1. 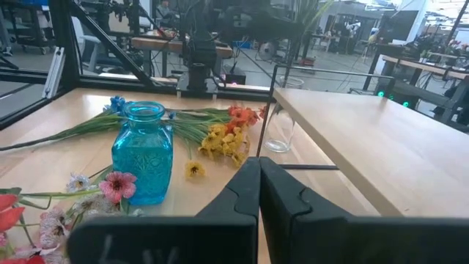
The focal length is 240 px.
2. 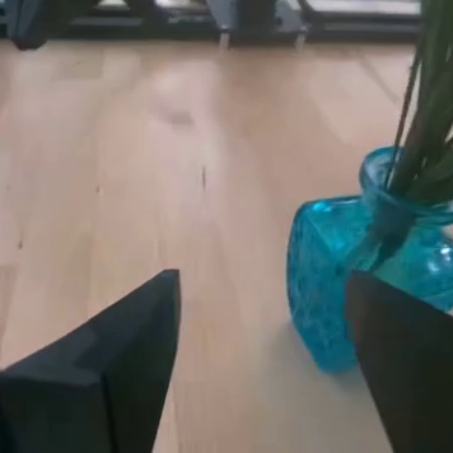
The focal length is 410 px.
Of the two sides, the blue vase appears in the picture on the right.
